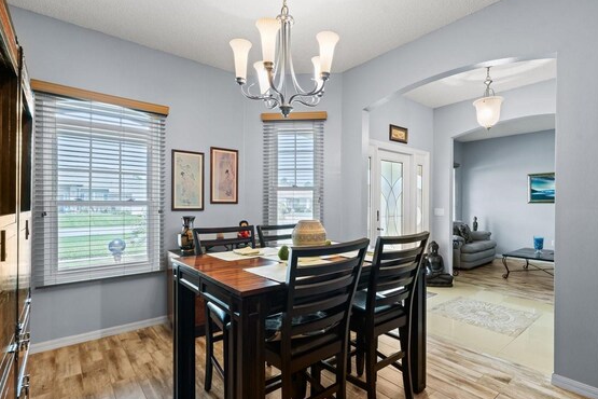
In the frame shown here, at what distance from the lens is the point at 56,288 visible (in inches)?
112

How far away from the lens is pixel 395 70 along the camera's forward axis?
10.9 ft

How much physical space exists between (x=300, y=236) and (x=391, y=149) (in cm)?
313

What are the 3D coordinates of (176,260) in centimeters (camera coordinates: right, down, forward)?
(-76, 38, 196)

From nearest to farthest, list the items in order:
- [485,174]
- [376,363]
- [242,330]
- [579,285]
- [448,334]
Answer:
1. [242,330]
2. [376,363]
3. [579,285]
4. [448,334]
5. [485,174]

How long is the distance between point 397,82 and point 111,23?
2.77 meters

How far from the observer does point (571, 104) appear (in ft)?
6.94

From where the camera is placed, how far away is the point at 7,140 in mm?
1281

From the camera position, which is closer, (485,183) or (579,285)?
(579,285)

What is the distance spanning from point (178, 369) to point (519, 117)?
509 centimetres

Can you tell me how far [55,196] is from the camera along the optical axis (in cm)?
284

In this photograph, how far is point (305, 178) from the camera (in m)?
3.94

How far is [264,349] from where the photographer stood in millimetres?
1394

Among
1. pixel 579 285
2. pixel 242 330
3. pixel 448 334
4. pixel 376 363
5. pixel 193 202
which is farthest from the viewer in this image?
pixel 193 202

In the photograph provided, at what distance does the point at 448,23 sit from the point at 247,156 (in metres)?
2.53

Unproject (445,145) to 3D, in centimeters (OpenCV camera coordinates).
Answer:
(248, -92, 523)

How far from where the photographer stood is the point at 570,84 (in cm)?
212

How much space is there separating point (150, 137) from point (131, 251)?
1184mm

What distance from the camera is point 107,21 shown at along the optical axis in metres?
2.87

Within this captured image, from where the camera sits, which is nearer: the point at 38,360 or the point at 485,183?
the point at 38,360

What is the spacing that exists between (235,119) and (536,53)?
9.88 feet

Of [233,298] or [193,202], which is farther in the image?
[193,202]

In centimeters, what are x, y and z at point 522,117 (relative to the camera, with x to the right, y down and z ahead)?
(317, -117, 436)
